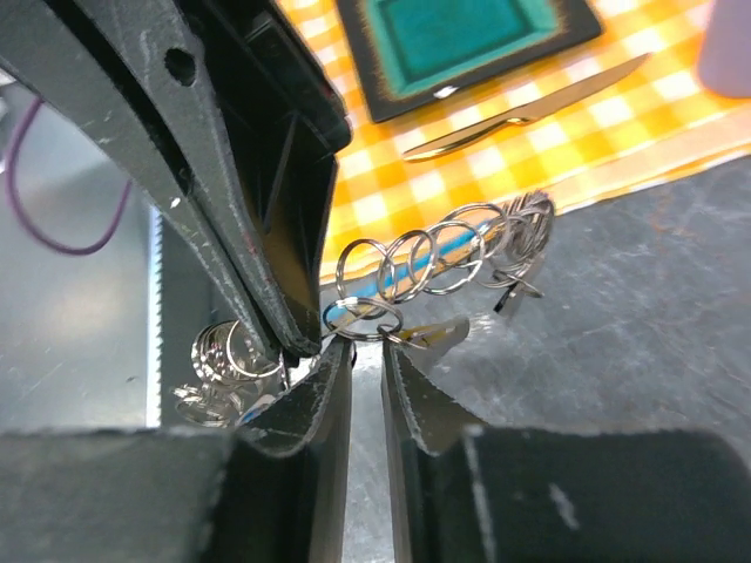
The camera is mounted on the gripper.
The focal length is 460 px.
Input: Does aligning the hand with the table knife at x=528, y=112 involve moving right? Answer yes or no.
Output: yes
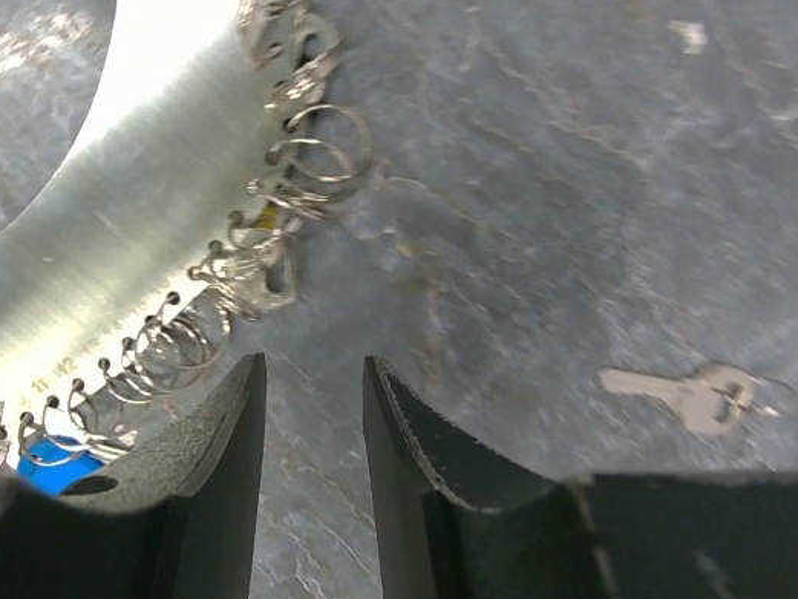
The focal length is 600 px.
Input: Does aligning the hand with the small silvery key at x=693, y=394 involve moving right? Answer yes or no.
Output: yes
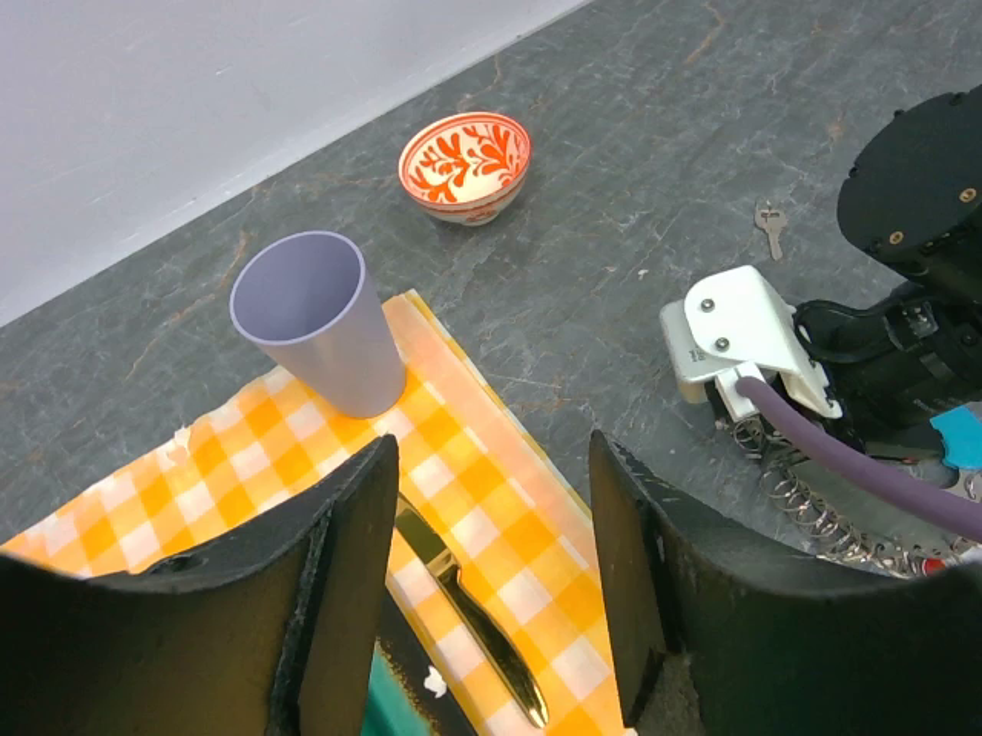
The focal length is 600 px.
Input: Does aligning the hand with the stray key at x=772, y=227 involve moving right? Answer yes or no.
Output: yes
